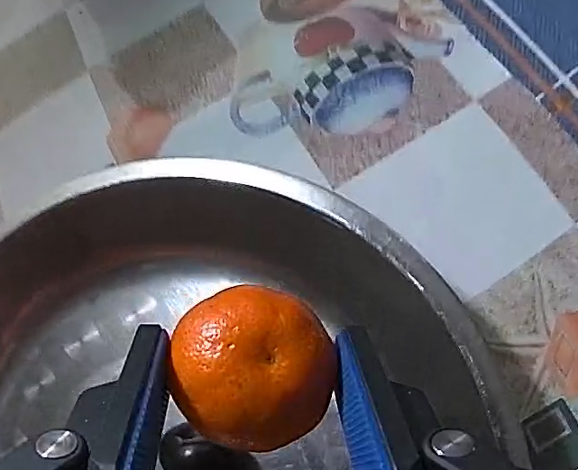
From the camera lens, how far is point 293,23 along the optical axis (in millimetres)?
236

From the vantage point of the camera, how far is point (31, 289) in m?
0.207

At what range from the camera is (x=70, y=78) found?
25.8 cm

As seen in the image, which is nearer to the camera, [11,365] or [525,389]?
[525,389]

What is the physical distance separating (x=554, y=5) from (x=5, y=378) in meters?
0.289

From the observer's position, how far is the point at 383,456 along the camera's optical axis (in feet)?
0.259

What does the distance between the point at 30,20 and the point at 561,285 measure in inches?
12.09

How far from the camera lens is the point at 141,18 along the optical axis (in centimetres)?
26.1

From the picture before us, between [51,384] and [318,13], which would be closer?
[51,384]

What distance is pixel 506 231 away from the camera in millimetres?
186

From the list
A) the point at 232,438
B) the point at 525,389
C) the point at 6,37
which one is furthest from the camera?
the point at 6,37

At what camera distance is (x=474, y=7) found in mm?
219

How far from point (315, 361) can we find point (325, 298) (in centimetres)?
7.6

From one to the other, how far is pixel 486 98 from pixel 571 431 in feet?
0.418

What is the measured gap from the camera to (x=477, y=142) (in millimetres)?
199

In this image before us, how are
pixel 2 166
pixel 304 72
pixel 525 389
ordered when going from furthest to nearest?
pixel 2 166 → pixel 304 72 → pixel 525 389

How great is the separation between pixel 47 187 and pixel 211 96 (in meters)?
0.087

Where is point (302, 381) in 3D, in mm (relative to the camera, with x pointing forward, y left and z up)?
(109, -3, -29)

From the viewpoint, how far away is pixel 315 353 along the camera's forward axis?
4.41 inches

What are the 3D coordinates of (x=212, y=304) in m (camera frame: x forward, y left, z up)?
(0.115, 0.016, -0.015)

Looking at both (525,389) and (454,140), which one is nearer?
(525,389)

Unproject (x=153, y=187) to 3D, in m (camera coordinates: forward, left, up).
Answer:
(0.189, 0.047, 0.017)
